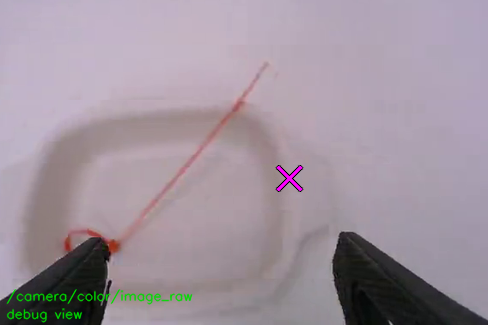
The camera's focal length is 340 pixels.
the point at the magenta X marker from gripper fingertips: 141 millimeters.
